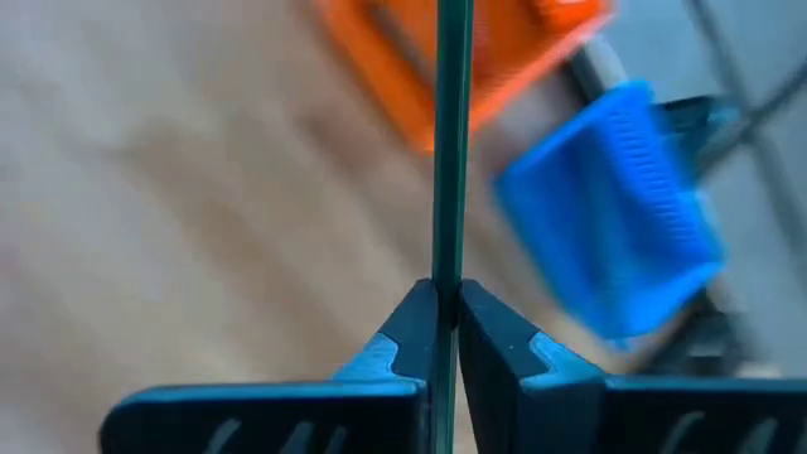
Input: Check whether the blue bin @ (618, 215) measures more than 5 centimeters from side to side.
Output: yes
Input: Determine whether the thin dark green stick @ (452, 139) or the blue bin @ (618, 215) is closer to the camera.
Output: the thin dark green stick
